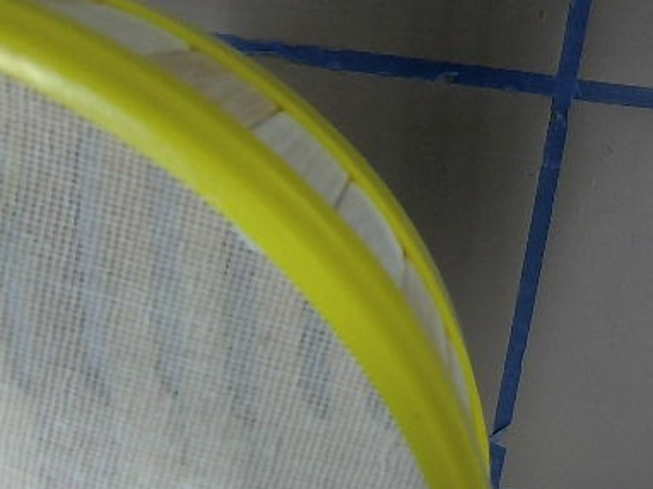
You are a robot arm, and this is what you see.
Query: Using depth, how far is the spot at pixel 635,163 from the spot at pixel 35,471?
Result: About 12.3 inches
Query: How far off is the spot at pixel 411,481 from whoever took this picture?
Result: About 6.5 inches
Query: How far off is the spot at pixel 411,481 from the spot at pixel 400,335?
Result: About 2.7 inches
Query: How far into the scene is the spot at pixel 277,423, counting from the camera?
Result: About 7.1 inches
